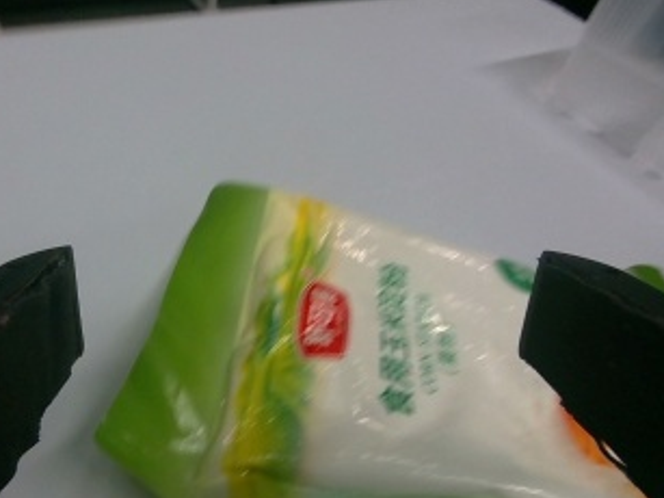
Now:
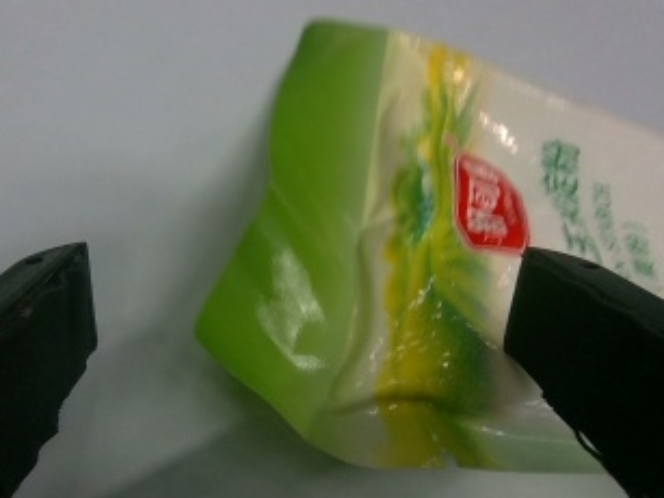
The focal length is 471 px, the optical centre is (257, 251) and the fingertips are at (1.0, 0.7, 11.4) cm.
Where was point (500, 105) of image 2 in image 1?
[353, 240]
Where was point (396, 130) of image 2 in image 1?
[264, 270]
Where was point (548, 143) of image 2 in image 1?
[384, 266]
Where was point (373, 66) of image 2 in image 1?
[255, 219]
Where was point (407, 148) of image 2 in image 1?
[268, 284]
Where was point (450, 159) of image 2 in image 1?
[303, 288]
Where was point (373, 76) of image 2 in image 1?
[254, 228]
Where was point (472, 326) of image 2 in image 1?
[296, 415]
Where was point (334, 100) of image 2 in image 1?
[221, 250]
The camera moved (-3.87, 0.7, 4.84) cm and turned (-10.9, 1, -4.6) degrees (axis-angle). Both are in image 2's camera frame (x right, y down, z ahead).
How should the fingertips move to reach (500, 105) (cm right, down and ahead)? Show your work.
Same point in image 1: (353, 240)
Lens distortion: small
Without the rotation = (353, 240) rotated by (10.9, -1, 4.6) degrees = (351, 157)
Disparity in x = 351 − 500 = -149 px
Pixels from centre = 351 − 257 = 94 px
Depth = (focal length × move right − pixels from centre × move ahead) ÷ disparity = (471 × (-3.87) − 94 × 4.84) ÷ (-149) = (-1822.77 − 454.96) ÷ (-149) = -2277.73 ÷ (-149) = 15.3 cm
Right of the camera = (x − centre x) × depth ÷ focal length = (500 − 257) × 15.3 ÷ 471 = 7.9 cm
Down from the camera = (y − centre y) × depth ÷ focal length = (105 − 251) × 15.3 ÷ 471 = -4.7 cm
From the fingertips = (right, down, depth) − fingertips = (7.9, -4.7, 15.3) − (1.0, 0.7, 11.4) = (6.9, -5.4, 3.9) cm
Between the fingers? no
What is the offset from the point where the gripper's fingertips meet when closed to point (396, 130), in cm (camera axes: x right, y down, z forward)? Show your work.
Same point in image 1: (264, 270)
Lens distortion: small
Without the rotation = (264, 270) rotated by (10.9, -1, 4.6) degrees = (258, 180)
Disparity in x = 258 − 396 = -138 px
Pixels from centre = 258 − 257 = 1 px
Depth = (focal length × move right − pixels from centre × move ahead) ÷ disparity = (471 × (-3.87) − 1 × 4.84) ÷ (-138) = (-1822.77 − 4.84) ÷ (-138) = -1827.61 ÷ (-138) = 13.2 cm
Right of the camera = (x − centre x) × depth ÷ focal length = (396 − 257) × 13.2 ÷ 471 = 3.9 cm
Down from the camera = (y − centre y) × depth ÷ focal length = (130 − 251) × 13.2 ÷ 471 = -3.4 cm
From the fingertips = (right, down, depth) − fingertips = (3.9, -3.4, 13.2) − (1.0, 0.7, 11.4) = (2.9, -4.1, 1.8) cm
Between the fingers? no
